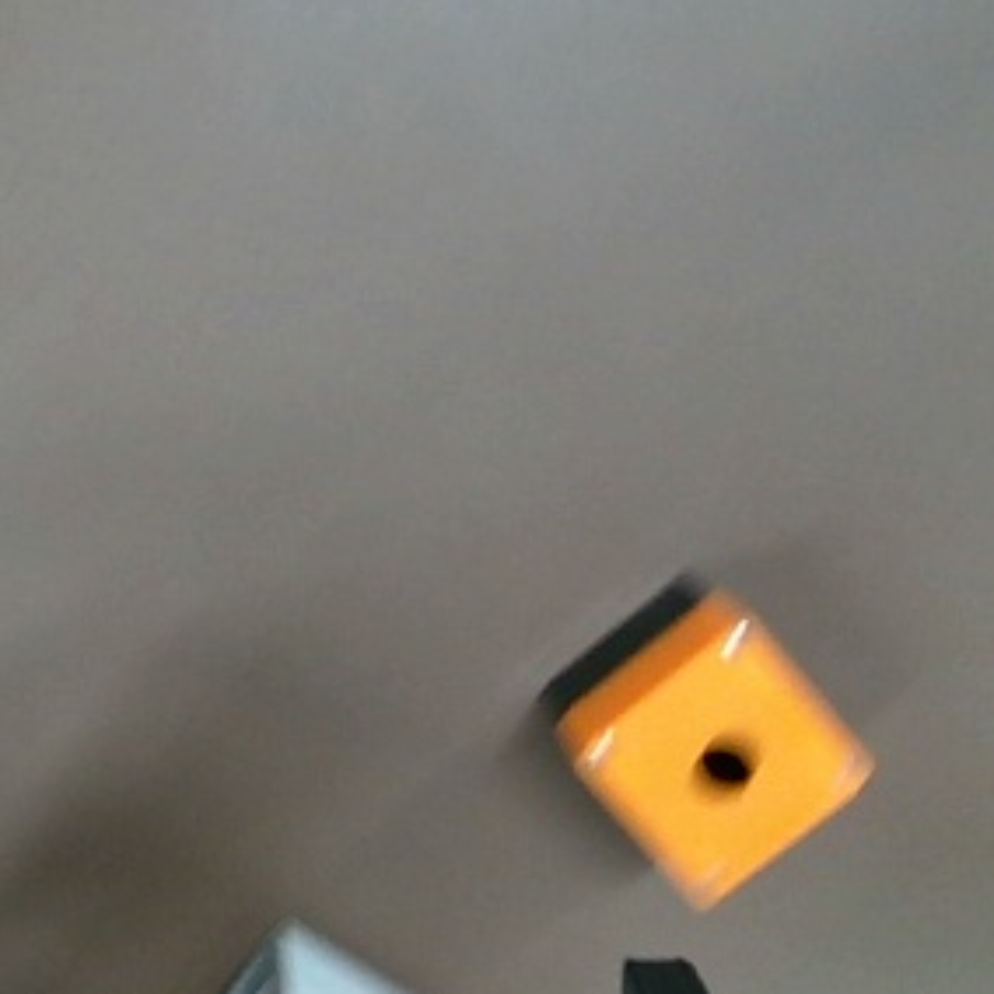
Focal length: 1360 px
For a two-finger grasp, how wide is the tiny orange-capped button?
0.081m.
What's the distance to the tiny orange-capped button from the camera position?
0.466m.
